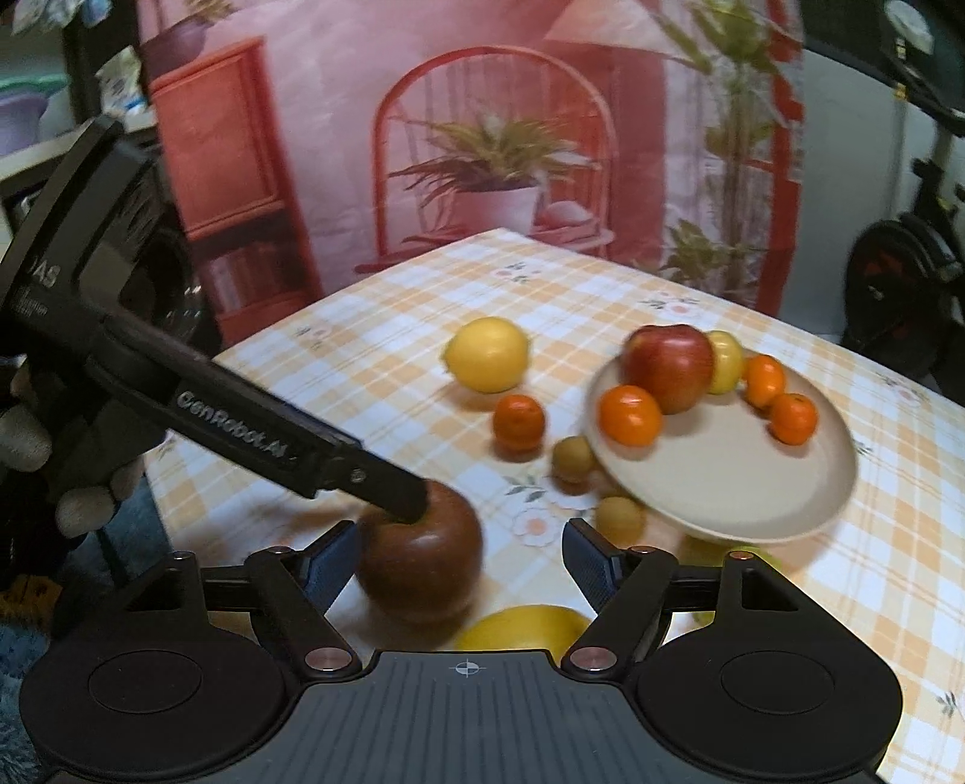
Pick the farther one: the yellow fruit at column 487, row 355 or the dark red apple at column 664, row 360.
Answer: yellow fruit
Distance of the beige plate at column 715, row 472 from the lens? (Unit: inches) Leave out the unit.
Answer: 9.8
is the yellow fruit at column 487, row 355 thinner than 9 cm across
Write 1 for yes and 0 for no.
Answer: 1
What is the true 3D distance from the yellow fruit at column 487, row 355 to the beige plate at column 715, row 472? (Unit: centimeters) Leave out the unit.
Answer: 17.0
